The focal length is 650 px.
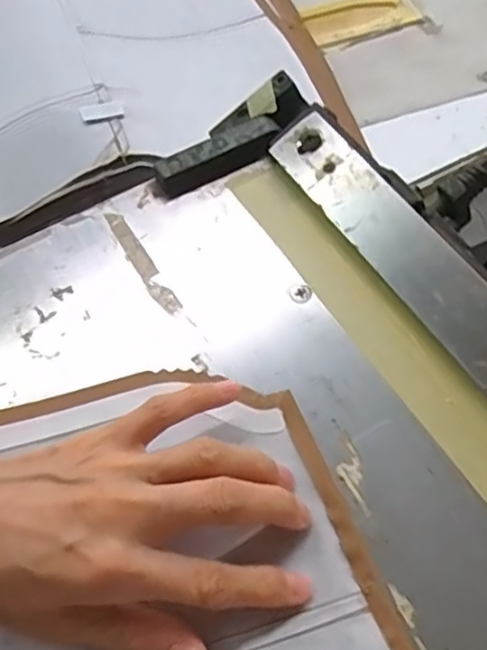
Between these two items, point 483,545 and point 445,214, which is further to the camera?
point 445,214

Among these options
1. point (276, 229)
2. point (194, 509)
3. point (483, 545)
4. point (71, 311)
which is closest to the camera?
point (194, 509)

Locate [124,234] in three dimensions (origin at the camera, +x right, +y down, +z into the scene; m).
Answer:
(-0.071, -0.053, 0.381)

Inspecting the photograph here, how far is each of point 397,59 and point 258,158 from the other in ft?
1.051

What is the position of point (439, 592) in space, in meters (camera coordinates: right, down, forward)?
(0.083, 0.115, 0.286)

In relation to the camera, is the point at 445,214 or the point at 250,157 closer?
the point at 445,214

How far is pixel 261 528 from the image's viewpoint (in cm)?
29.5

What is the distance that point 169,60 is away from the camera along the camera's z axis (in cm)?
57.7

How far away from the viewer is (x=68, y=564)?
240 mm

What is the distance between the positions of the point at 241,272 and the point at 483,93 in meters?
0.381

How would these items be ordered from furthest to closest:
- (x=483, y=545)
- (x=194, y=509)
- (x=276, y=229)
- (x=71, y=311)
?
(x=276, y=229) > (x=71, y=311) > (x=483, y=545) > (x=194, y=509)

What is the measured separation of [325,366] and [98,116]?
28.9 cm

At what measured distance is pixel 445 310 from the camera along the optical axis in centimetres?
34.7

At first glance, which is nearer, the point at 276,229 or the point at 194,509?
the point at 194,509

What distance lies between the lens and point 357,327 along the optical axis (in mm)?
364

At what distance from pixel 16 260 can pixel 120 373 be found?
0.098m

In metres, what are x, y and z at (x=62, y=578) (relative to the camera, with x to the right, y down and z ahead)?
(-0.068, 0.095, 0.240)

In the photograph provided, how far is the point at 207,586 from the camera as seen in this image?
0.835 feet

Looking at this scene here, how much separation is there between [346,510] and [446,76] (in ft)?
1.581

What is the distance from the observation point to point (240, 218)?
387mm

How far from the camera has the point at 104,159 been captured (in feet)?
1.557

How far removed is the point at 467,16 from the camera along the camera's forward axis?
68.5 cm

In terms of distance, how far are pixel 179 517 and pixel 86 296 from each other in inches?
5.96
